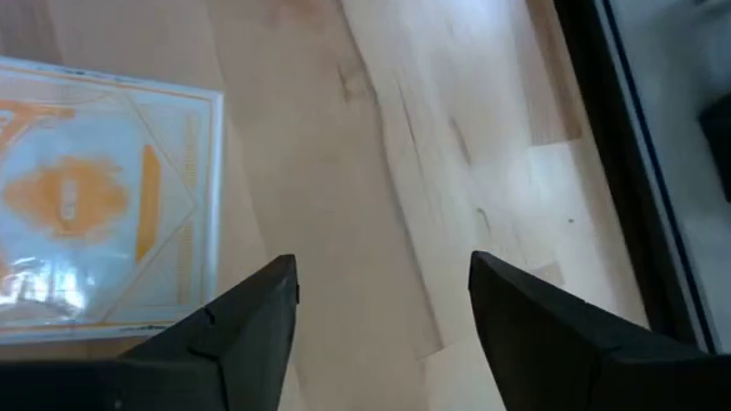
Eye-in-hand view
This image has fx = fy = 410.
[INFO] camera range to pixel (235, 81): 0.138 m
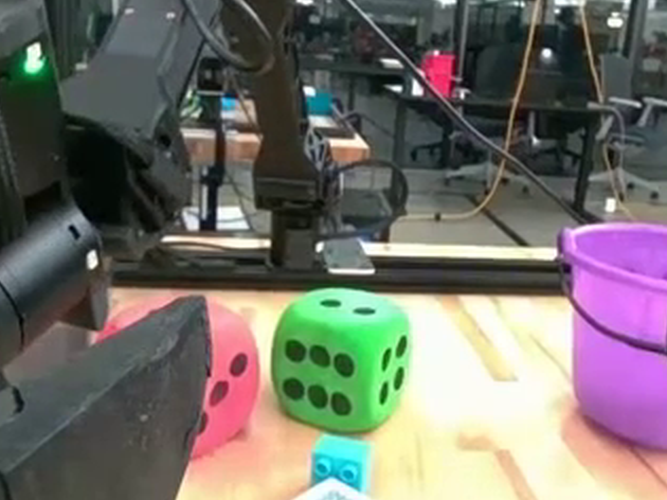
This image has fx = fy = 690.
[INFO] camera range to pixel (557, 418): 0.516 m
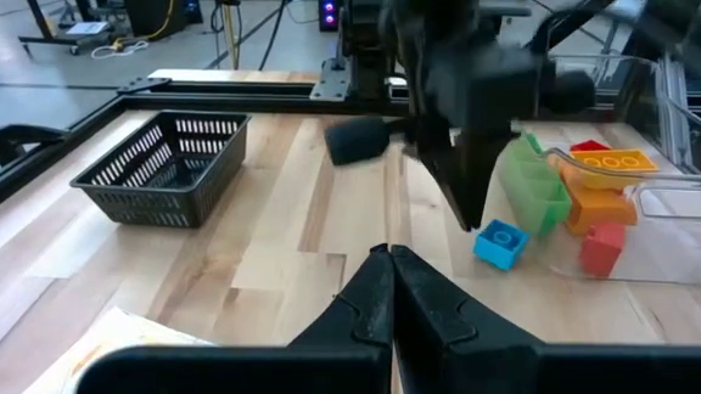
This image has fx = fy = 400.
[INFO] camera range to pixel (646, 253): 0.328 m
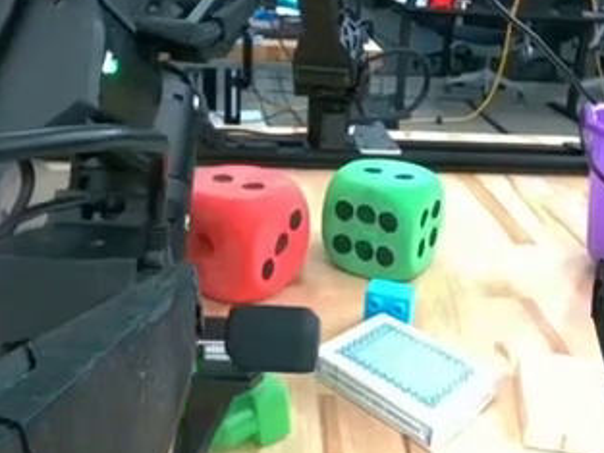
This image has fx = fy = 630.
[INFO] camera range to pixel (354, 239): 0.498 m
